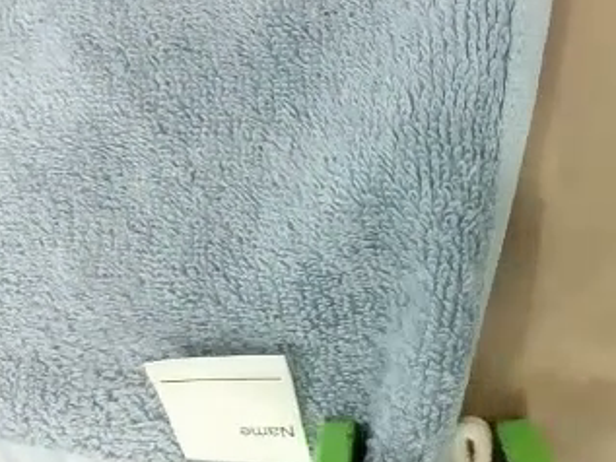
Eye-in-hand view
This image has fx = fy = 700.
### Need to know how much deeper the white name label at (230,406) is than pixel (486,255). Reply in plain English.
The white name label at (230,406) is 2.5 cm farther back.

### Depth to the towel at (203,86), please. Reply in plain English.
13.7 cm from the camera.

### I'm checking: pixel (370,61) further than 27 cm from the camera?
no

### Report the depth value at pixel (615,408). Reply in plain English.
That's 13.7 cm.

### Depth reading at pixel (224,214)? Reply in plain English.
About 14.4 cm.

### How far is pixel (222,160) from where the picture was taken? Reply in plain English.
14.0 cm or so.

### How far is the white name label at (230,406) located from pixel (170,428)? Reply in plain English.
My estimate is 1.8 cm.

